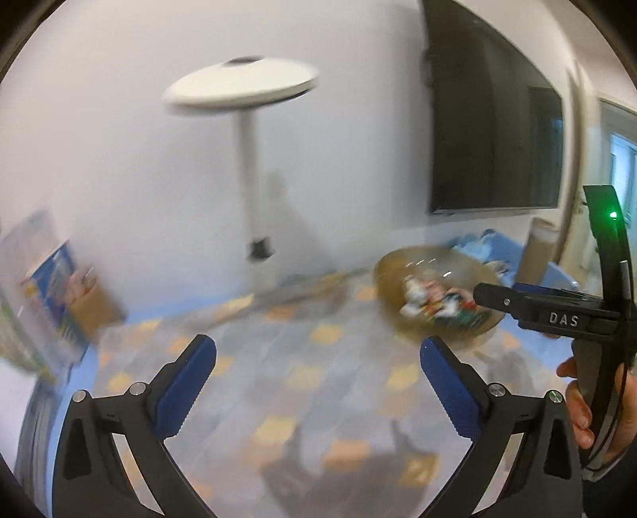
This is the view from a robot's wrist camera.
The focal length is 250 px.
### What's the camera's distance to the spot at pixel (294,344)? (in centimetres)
That's 36.7 cm.

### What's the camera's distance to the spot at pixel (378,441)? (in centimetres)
That's 23.2 cm.

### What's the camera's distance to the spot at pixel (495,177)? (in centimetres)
That's 45.7 cm.

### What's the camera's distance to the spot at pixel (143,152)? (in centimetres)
That's 31.5 cm.

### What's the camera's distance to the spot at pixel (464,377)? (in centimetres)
That's 6.8 cm.

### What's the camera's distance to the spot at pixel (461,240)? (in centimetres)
That's 60.1 cm.

